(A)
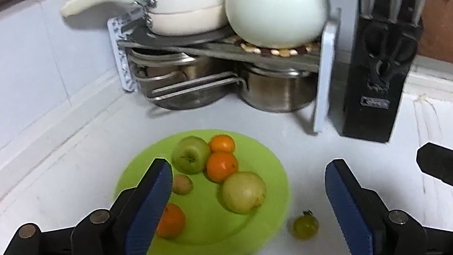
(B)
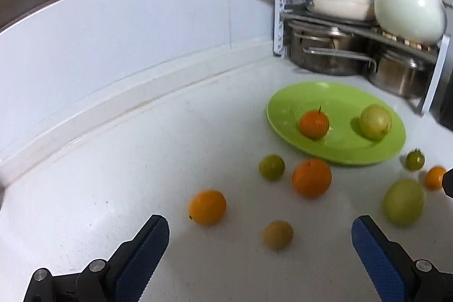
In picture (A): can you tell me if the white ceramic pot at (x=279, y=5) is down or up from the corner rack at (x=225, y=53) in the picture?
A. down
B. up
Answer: B
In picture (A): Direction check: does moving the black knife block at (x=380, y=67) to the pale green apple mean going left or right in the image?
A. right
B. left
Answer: B
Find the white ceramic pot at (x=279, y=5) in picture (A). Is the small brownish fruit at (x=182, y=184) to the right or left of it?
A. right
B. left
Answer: B
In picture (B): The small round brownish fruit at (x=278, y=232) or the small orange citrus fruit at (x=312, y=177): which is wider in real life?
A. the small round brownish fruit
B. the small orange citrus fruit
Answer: B
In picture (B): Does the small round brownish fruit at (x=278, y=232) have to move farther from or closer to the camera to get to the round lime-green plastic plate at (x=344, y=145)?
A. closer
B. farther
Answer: B
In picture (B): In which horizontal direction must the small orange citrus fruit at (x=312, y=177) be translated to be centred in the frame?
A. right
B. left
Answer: B
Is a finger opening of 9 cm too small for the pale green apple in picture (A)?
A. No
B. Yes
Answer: A
